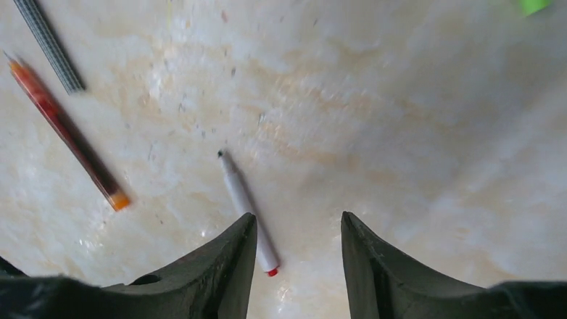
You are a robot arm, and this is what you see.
The side offset from the fingertips to the white pen seen at (265, 254) works out to 24 mm to the left.
The forward offset of the white pen seen at (265, 254) from the gripper's fingertips along the approach axis is 14 mm.
